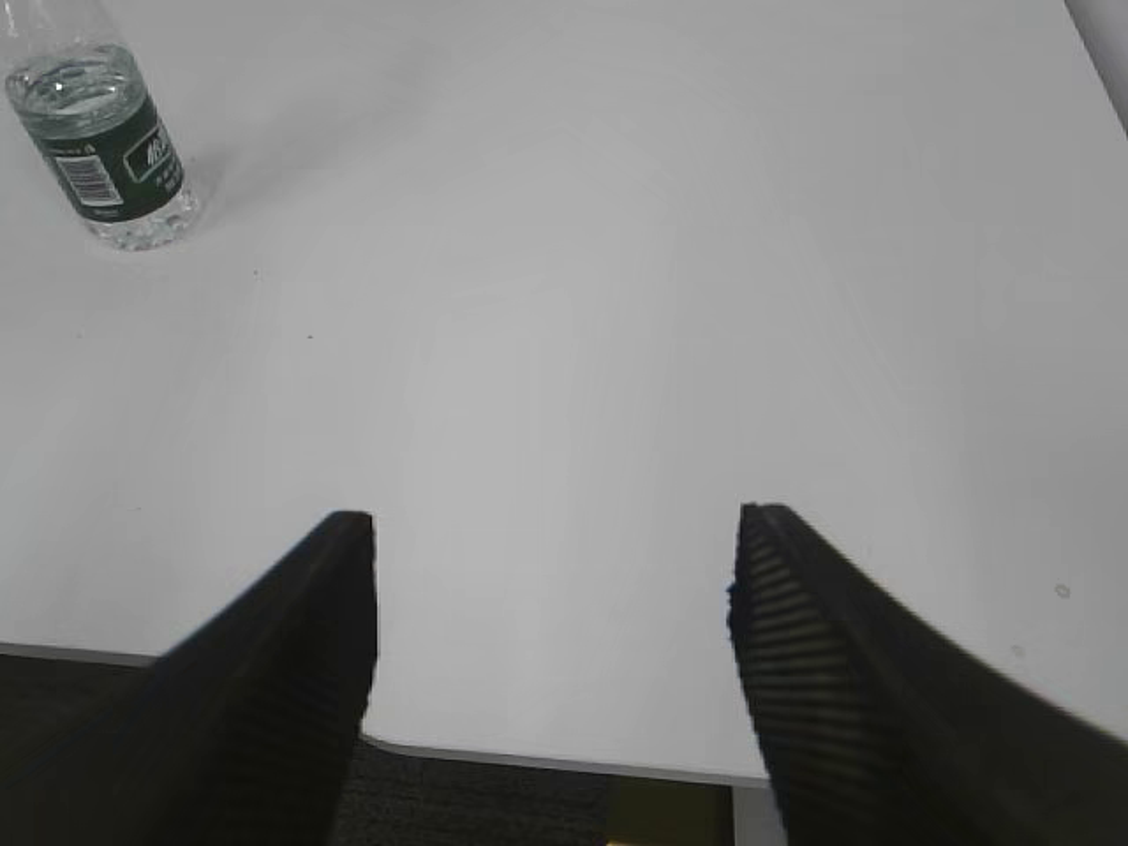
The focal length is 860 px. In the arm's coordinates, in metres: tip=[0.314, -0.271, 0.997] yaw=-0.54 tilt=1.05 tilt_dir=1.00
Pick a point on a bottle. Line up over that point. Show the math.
Bottle: pixel (76, 89)
Going straight down, the gripper lands at: (524, 839)
Error right in the image: about -0.200 m
Error up in the image: about 0.286 m
Image right, in the arm's axes = (cos(yaw), sin(yaw)) = (cos(-0.54), sin(-0.54)) = (0.858, -0.514)
Image up, in the arm's axes = (-sin(yaw), cos(yaw)) = (0.514, 0.858)
Move = error right * image right + error up * image up = -0.200 * (0.858, -0.514) + 0.286 * (0.514, 0.858) = (-0.025, 0.348) m
Goal = tip + move = (0.314, -0.271) + (-0.025, 0.348) = (0.289, 0.077) m
Length of the move = sqrt((-0.025)^2 + 0.348^2) = 0.349 m
Lined up to begin with (within 0.02 m)? 0.349 >= 0.02, so no
